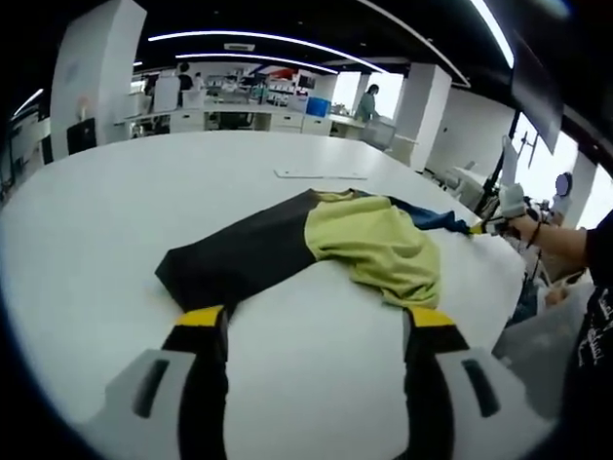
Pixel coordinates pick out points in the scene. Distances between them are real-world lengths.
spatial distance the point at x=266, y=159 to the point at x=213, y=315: 23.4 in.
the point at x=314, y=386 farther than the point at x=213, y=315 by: 2.4 in.
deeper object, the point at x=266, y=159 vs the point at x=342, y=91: The point at x=342, y=91.
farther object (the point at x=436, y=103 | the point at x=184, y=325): The point at x=436, y=103.
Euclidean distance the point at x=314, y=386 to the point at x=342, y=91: 299.6 in.
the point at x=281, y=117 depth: 84.8 in.
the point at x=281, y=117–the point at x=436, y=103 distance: 145.2 in.
